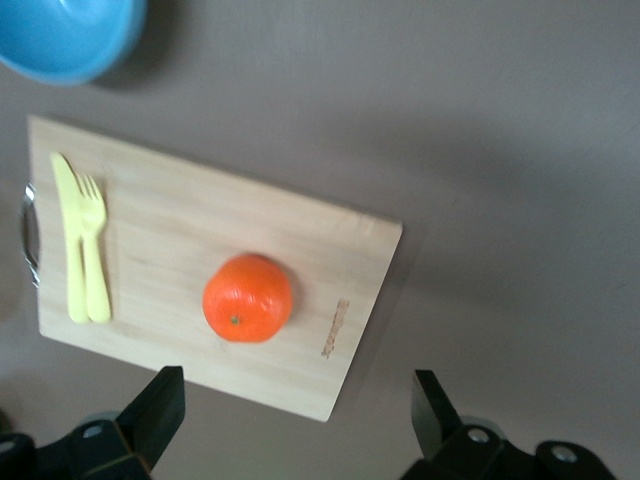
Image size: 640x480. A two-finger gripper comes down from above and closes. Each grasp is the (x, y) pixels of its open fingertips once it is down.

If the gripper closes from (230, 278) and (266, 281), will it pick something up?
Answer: No

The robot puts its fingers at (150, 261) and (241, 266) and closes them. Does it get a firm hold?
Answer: No

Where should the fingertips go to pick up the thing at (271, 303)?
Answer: [[204, 274], [295, 321]]

